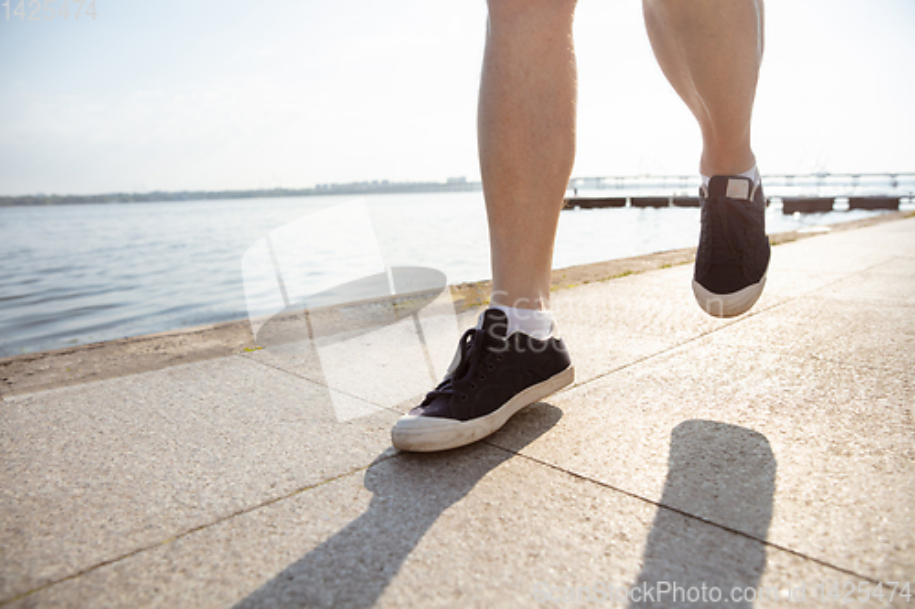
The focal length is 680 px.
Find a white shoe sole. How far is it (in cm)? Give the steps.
Location: (469, 428)
Endpoints: (396, 447), (573, 379)
Span in the image = √((573 - 396)² + (447 - 379)²) = 190 px
Actual span ≈ 20.0 cm
Distance = focal length × actual span / span in the image = 680 × 20.0 / 190 = 71.6 cm
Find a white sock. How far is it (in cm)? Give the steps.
Location: (527, 320)
Endpoints: (491, 308), (551, 330)
Span in the image = √((551 - 491)² + (330 - 308)²) = 64 px
Actual span ≈ 7.8 cm
Distance = focal length × actual span / span in the image = 680 × 7.8 / 64 = 82.9 cm
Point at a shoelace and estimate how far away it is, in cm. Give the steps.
Location: (467, 363)
Endpoints: (425, 405), (489, 333)
Span in the image = √((489 - 425)² + (405 - 333)²) = 96 px
Actual span ≈ 11.2 cm
Distance = focal length × actual span / span in the image = 680 × 11.2 / 96 = 79.3 cm
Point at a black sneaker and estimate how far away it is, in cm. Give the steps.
Location: (485, 386)
Endpoints: (396, 447), (560, 339)
Span in the image = √((560 - 396)² + (447 - 339)²) = 196 px
Actual span ≈ 22.6 cm
Distance = focal length × actual span / span in the image = 680 × 22.6 / 196 = 78.4 cm
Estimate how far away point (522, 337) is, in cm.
81.5
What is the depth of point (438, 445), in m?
0.714
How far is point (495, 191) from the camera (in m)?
0.798
